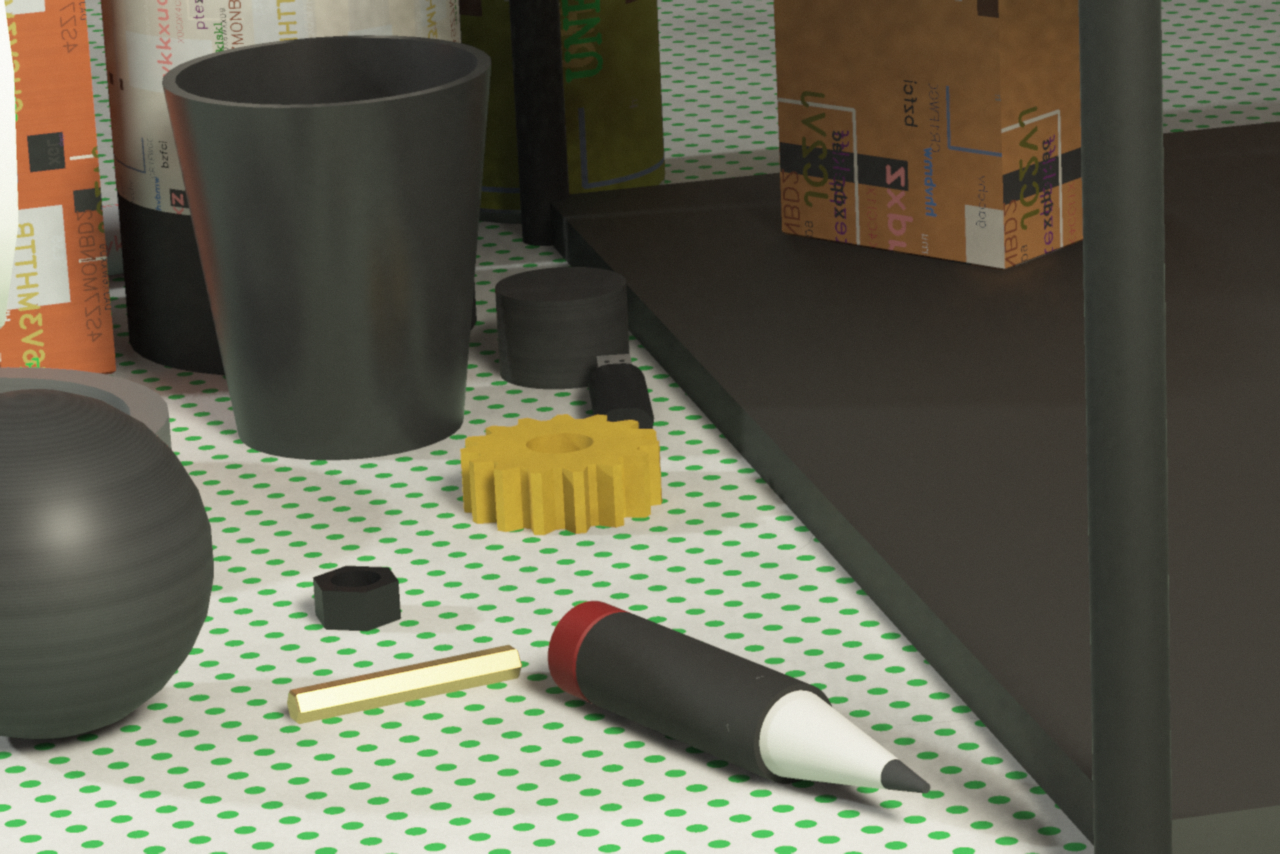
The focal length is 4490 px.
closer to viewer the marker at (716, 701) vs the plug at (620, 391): the marker
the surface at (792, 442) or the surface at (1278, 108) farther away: the surface at (1278, 108)
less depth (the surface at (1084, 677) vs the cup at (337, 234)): the surface at (1084, 677)
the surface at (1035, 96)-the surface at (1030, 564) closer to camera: the surface at (1030, 564)
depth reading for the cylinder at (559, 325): 1.067 meters
